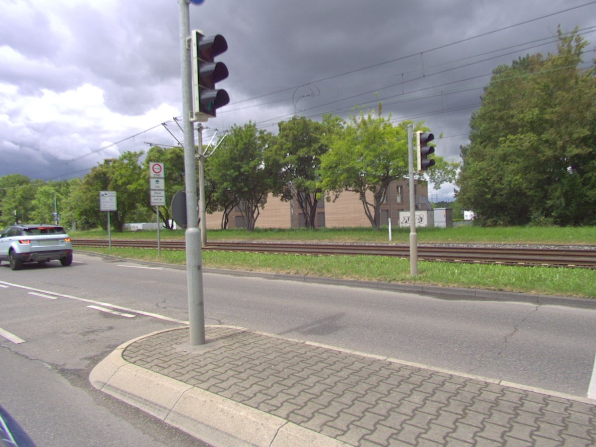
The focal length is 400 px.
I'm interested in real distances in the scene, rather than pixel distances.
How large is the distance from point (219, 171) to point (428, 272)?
24.5 m

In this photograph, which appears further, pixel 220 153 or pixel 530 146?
pixel 220 153

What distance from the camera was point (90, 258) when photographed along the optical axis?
20335mm

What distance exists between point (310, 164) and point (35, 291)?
66.9 feet

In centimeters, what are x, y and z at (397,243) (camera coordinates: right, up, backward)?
(500, -97, -1969)

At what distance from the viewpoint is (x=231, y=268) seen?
11.8m

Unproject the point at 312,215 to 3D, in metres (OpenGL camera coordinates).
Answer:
(1.12, 0.54, -29.81)

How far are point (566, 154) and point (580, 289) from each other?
2164 cm

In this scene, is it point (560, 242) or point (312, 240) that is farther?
point (312, 240)

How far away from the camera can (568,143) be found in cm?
2539

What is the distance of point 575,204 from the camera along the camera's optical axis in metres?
24.5

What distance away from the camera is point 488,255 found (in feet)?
45.3

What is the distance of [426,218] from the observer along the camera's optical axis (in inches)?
1545

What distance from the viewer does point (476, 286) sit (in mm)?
7226

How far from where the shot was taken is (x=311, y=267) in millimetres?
10338

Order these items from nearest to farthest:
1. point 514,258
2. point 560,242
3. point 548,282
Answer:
point 548,282 < point 514,258 < point 560,242

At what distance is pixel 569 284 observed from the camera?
6.67 meters

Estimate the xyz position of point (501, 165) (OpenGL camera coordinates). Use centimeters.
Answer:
(1453, 402, -2773)

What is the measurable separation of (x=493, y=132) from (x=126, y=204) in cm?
3603

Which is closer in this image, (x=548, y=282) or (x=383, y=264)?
(x=548, y=282)

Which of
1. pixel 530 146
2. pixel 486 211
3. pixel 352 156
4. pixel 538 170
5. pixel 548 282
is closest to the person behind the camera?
pixel 548 282

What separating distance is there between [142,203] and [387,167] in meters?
29.2

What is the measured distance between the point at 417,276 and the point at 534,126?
77.4ft
